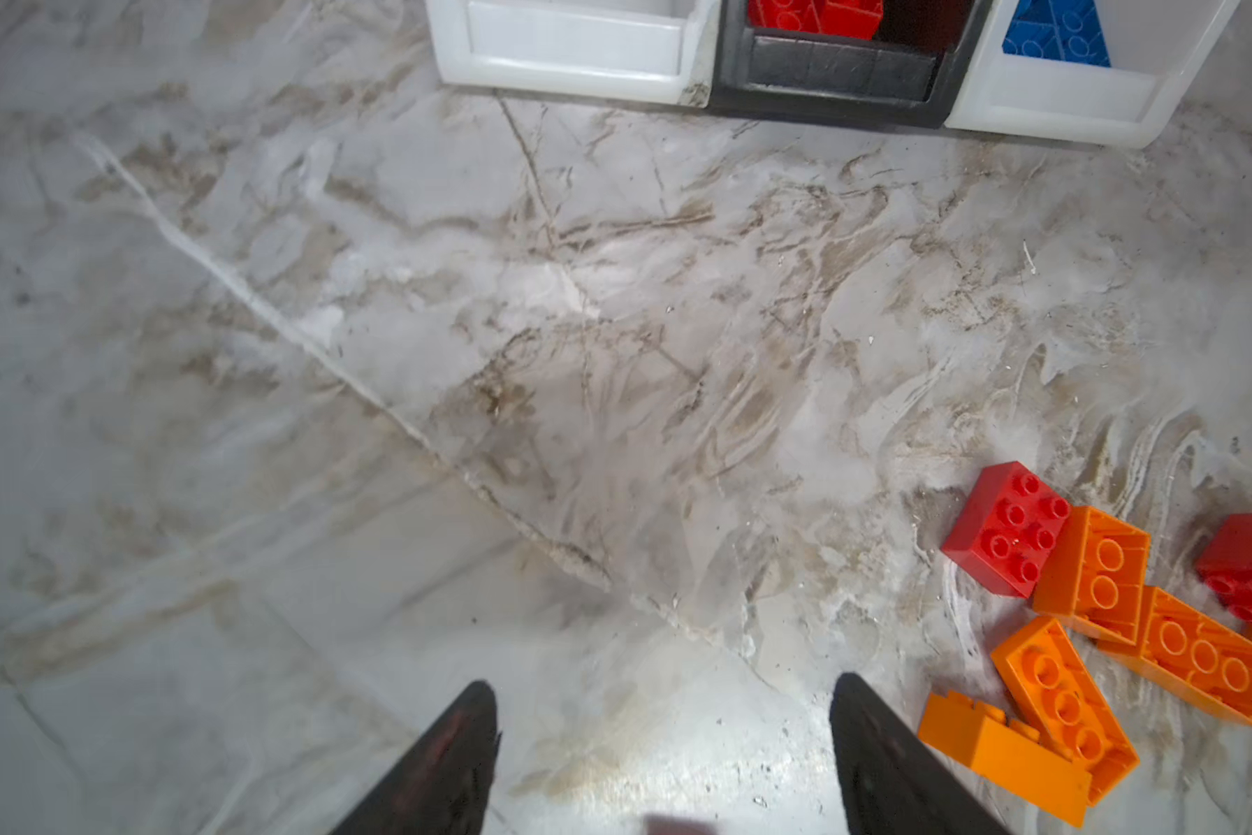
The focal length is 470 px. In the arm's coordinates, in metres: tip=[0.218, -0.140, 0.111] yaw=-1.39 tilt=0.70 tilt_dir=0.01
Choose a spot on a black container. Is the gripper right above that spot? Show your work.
Black container: pixel (891, 80)
Where the gripper would land: (620, 630)
Gap right in the picture ≈ 0.122 m
Gap up in the picture ≈ 0.233 m
Picture right, in the arm's axes = (cos(yaw), sin(yaw)) = (cos(-1.39), sin(-1.39)) = (0.180, -0.984)
Picture up, in the arm's axes = (-sin(yaw), cos(yaw)) = (0.984, 0.180)
Move = gap right × picture right + gap up × picture up = 0.122 × (0.180, -0.984) + 0.233 × (0.984, 0.180) = (0.251, -0.078) m
Target = tip + move = (0.218, -0.140) + (0.251, -0.078) = (0.469, -0.218) m
Length of the move = √(0.251² + (-0.078)²) = 0.263 m
Lined up (within 0.02 m)? 0.263 ≥ 0.02, so no
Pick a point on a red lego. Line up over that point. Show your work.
Red lego: pixel (1003, 536)
Where the gripper would land: (620, 630)
Gap right in the picture ≈ 0.163 m
Gap up in the picture ≈ 0.035 m
Picture right, in the arm's axes = (cos(yaw), sin(yaw)) = (cos(-1.39), sin(-1.39)) = (0.180, -0.984)
Picture up, in the arm's axes = (-sin(yaw), cos(yaw)) = (0.984, 0.180)
Move = gap right × picture right + gap up × picture up = 0.163 × (0.180, -0.984) + 0.035 × (0.984, 0.180) = (0.064, -0.154) m
Target = tip + move = (0.218, -0.140) + (0.064, -0.154) = (0.282, -0.294) m
Length of the move = √(0.064² + (-0.154)²) = 0.167 m
Lined up to begin with (within 0.02 m)? 0.167 ≥ 0.02, so no
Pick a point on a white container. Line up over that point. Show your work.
White container: pixel (636, 50)
Where the gripper would land: (620, 630)
Gap right in the picture ≈ 0.000 m
Gap up in the picture ≈ 0.231 m
Picture right, in the arm's axes = (cos(yaw), sin(yaw)) = (cos(-1.39), sin(-1.39)) = (0.180, -0.984)
Picture up, in the arm's axes = (-sin(yaw), cos(yaw)) = (0.984, 0.180)
Move = gap right × picture right + gap up × picture up = 0.000 × (0.180, -0.984) + 0.231 × (0.984, 0.180) = (0.227, 0.042) m
Target = tip + move = (0.218, -0.140) + (0.227, 0.042) = (0.445, -0.098) m
Length of the move = √(0.227² + 0.042²) = 0.231 m
Lined up to begin with (within 0.02 m)? 0.231 ≥ 0.02, so no
